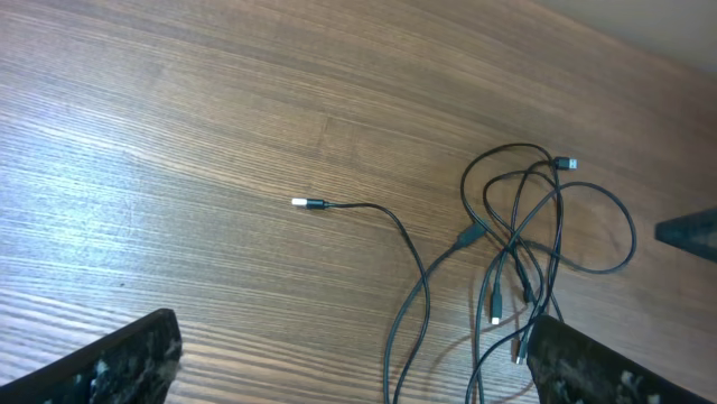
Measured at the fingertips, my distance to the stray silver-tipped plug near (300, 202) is 0.261 m.
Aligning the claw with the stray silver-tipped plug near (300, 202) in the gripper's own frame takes 0.055 m left and 0.081 m down.
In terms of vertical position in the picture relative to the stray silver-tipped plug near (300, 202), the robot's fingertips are further down.
